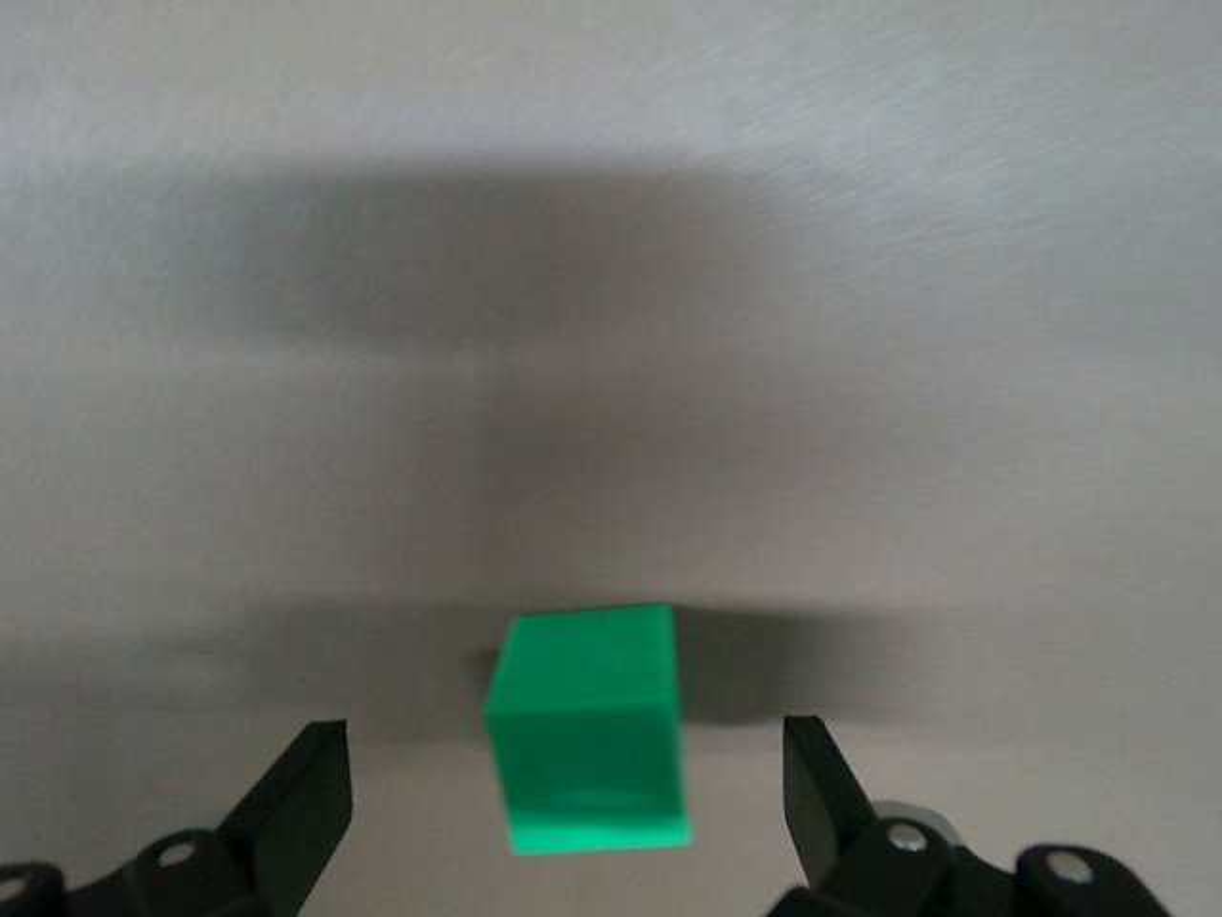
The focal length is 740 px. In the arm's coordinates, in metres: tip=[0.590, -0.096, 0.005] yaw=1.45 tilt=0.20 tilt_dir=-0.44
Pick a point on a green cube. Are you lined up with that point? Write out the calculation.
Green cube: at (587, 732)
Where the gripper would land: (567, 730)
Offset right in the image ~ 0.007 m
Offset up in the image ~ 0.018 m
Image right, in the arm's axes = (cos(yaw), sin(yaw)) = (cos(1.45), sin(1.45)) = (0.121, 0.993)
Image up, in the arm's axes = (-sin(yaw), cos(yaw)) = (-0.993, 0.121)
Move = offset right * image right + offset up * image up = 0.007 * (0.121, 0.993) + 0.018 * (-0.993, 0.121) = (-0.017, 0.009) m
New position = tip + move = (0.590, -0.096) + (-0.017, 0.009) = (0.573, -0.087) m
Distance to move = sqrt((-0.017)**2 + 0.009**2) = 0.019 m
Lined up (within 0.02 m)? 0.019 < 0.02, so yes
